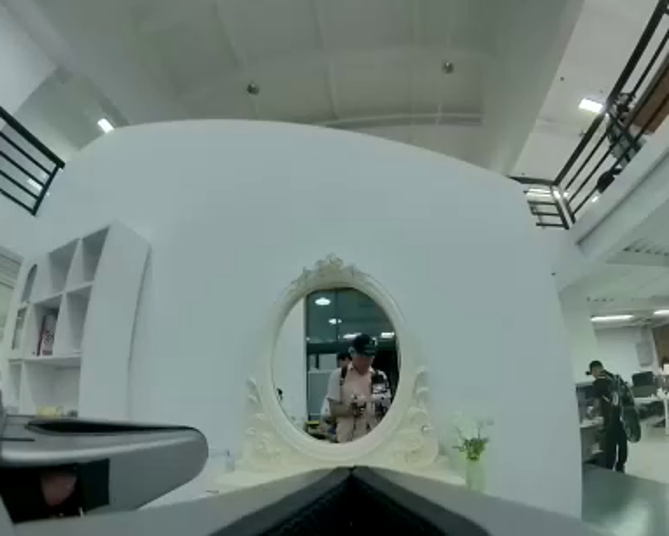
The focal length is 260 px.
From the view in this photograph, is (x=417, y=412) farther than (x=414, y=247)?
No

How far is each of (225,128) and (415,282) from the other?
1628mm

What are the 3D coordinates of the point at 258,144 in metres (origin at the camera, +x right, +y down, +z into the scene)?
(-0.444, -0.735, 1.538)

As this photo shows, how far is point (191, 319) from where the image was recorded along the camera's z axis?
41.71 inches

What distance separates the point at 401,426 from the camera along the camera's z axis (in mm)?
708

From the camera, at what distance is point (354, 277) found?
37.78 inches

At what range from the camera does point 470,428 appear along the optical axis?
57.2 cm

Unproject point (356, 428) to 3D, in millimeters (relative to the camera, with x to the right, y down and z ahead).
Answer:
(68, 521, 759)

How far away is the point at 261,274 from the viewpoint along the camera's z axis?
1089 millimetres

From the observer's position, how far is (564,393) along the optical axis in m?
0.694

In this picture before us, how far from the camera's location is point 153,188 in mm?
1548

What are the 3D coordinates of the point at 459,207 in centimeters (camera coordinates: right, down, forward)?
(54.2, -28.2, 111.5)

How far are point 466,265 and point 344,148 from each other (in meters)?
0.874

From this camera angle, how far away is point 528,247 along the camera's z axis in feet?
3.256

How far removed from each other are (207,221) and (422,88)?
14.456ft

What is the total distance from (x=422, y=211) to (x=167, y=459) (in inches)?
46.21

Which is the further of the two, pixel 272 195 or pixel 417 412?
pixel 272 195

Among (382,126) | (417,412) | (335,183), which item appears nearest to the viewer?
(417,412)

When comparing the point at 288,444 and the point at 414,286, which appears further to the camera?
the point at 414,286

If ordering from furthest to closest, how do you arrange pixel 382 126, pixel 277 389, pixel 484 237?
pixel 382 126
pixel 484 237
pixel 277 389

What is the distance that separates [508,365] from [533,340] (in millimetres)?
149

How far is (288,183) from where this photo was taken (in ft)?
4.321

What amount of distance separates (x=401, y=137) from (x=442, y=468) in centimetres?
531.0
